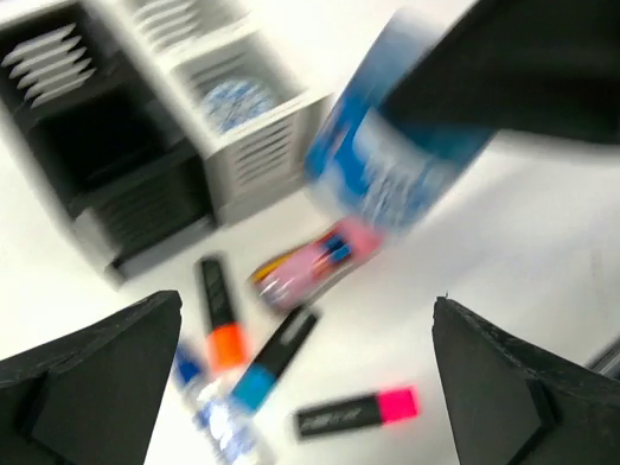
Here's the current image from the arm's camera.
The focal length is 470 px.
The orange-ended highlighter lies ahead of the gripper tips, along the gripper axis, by 11.4 cm.
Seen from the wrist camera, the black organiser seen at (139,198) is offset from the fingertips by 13.3 cm left.
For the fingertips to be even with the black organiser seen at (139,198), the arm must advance 17.0 cm.
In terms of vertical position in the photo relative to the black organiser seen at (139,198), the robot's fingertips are further down.
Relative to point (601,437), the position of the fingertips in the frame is higher.
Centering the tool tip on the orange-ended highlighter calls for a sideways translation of 7.8 cm left.
